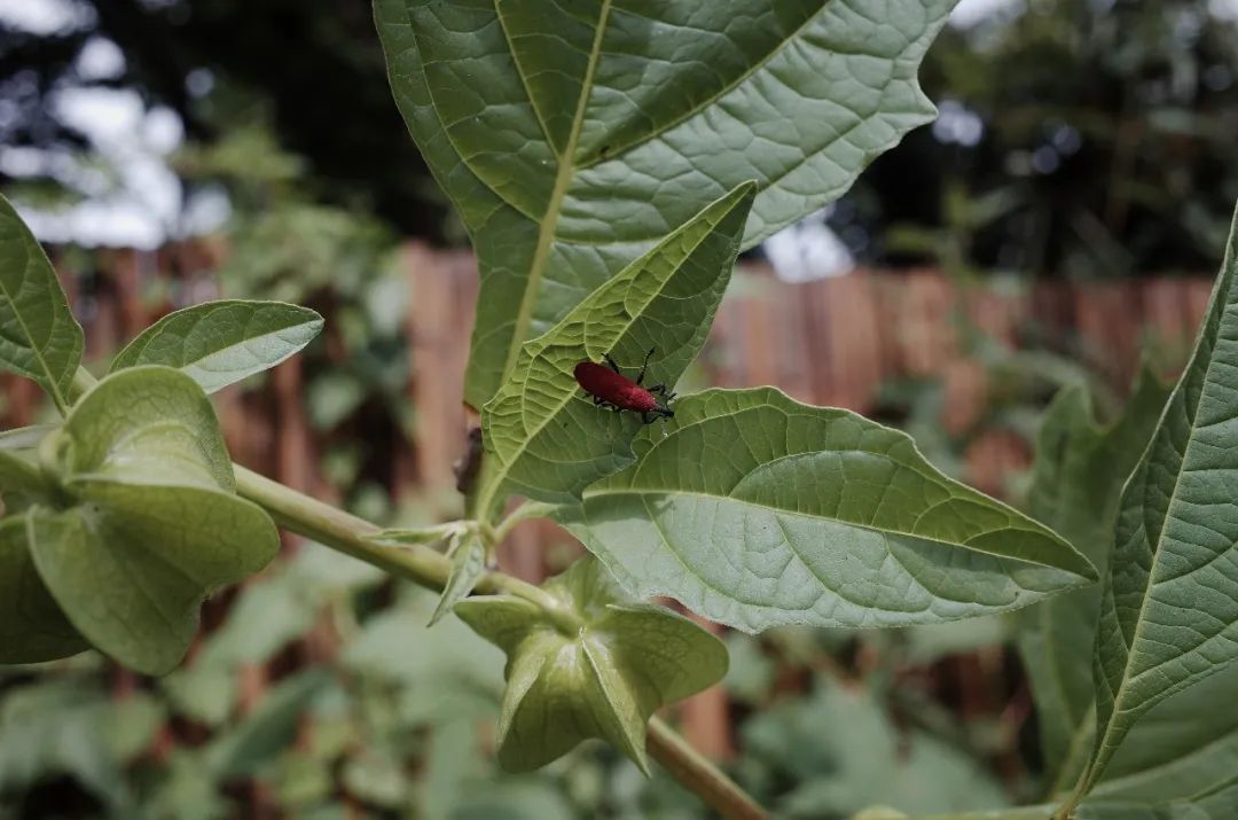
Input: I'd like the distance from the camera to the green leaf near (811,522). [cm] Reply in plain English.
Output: It's about 15.5 cm away.
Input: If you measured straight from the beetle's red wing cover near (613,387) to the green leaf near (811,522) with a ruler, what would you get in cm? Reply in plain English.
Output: My estimate is 2.5 cm.
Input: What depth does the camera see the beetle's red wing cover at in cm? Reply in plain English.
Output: It's 16.1 cm away.
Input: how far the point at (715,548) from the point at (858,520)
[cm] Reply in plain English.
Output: Approximately 1.5 cm.
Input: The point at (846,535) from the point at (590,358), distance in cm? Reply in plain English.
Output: I get 3.2 cm.
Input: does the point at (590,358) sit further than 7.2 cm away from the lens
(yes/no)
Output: Yes
